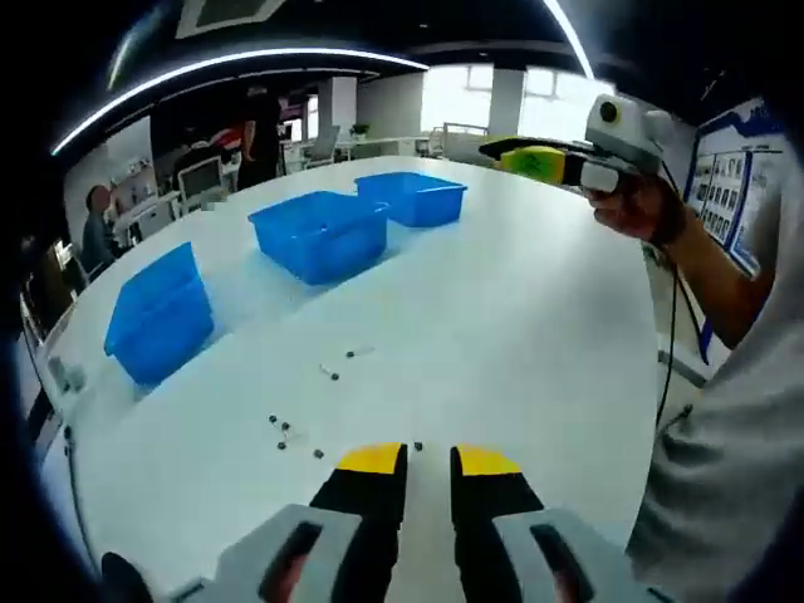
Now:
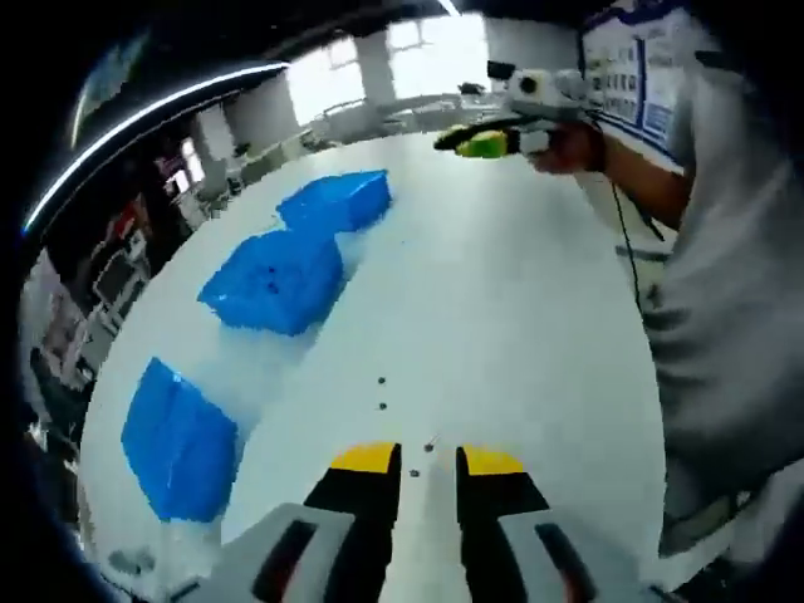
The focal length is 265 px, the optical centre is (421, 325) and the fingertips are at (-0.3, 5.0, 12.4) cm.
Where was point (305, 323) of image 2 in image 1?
[323, 279]
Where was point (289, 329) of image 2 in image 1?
[305, 276]
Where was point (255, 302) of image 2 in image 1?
[289, 238]
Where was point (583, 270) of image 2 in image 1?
[614, 350]
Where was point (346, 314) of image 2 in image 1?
[363, 286]
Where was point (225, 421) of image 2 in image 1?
[208, 319]
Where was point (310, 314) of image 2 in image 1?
[332, 274]
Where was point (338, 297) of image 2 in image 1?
[364, 270]
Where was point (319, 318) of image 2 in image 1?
[338, 280]
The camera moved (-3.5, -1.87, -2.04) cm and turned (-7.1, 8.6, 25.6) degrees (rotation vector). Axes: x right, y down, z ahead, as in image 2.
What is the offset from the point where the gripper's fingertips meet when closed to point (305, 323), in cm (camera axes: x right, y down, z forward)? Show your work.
Match in image 1: (323, 279)
Lens distortion: small
Corrected for the turn = (323, 279) rotated by (7.1, -8.6, -25.6) degrees = (254, 302)
Parallax in x = 254 - 305 = -51 px
Pixels from centre = 254 - 421 = -167 px
Depth = (focal length * move right - pixels from centre * move ahead) / parallax = (265 * (-3.5) - (-167) * (-2.04)) / (-51) = (-927.5 - 340.68) / (-51) = -1268.18 / (-51) = 24.9 cm
Right of the camera ≈ -11.6 cm
Down from the camera ≈ -0.2 cm
From the fingertips = (right, down, depth) - fingertips = (-11.6, -0.2, 24.9) - (-0.3, 5.0, 12.4) = (-11.3, -5.2, 12.5) cm
If I closed now, would that point be between the fingertips? no
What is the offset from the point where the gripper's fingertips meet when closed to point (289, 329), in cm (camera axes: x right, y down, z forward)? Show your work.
Match in image 1: (305, 276)
Lens distortion: small
Corrected for the turn = (305, 276) rotated by (7.1, -8.6, -25.6) degrees = (233, 307)
Parallax in x = 233 - 289 = -56 px
Pixels from centre = 233 - 421 = -188 px
Depth = (focal length * move right - pixels from centre * move ahead) / parallax = (265 * (-3.5) - (-188) * (-2.04)) / (-56) = (-927.5 - 383.52) / (-56) = -1311.02 / (-56) = 23.4 cm
Right of the camera ≈ -12.7 cm
Down from the camera ≈ 0.4 cm
From the fingertips = (right, down, depth) - fingertips = (-12.7, 0.4, 23.4) - (-0.3, 5.0, 12.4) = (-12.4, -4.6, 11.0) cm
If I closed now, would that point be between the fingertips? no
